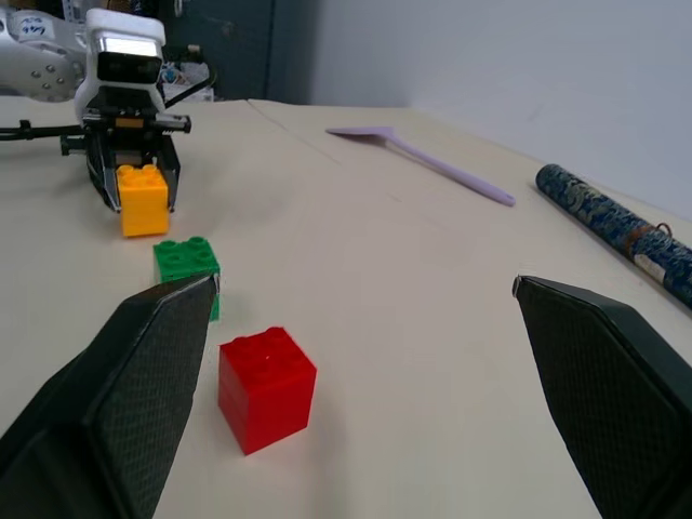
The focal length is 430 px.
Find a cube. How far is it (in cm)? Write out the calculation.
Pixel: (267, 375)
Edge pixels: (244, 337), (289, 434)
Size in pixels = √((289 − 244)² + (434 − 337)²) = 107 px
Physical size ≈ 4.7 cm
Distance = focal length × physical size / size in pixels = 430 × 4.7 / 107 = 18.9 cm
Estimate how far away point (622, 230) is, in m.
0.437
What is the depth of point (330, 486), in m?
0.173
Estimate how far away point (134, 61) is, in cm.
29.9
